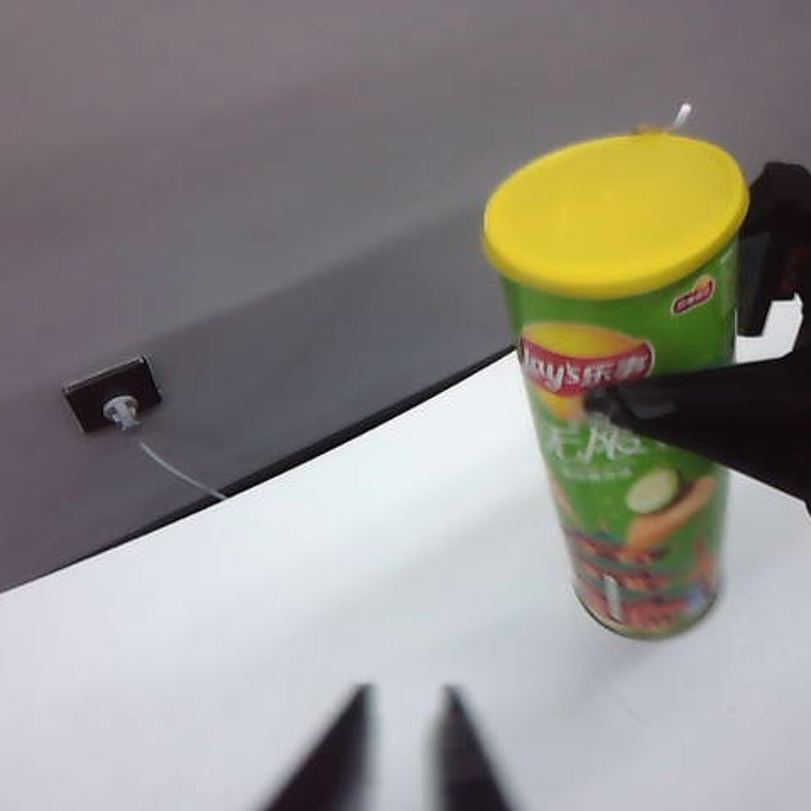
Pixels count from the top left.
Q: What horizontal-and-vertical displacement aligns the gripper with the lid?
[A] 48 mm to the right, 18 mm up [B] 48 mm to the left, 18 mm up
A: A
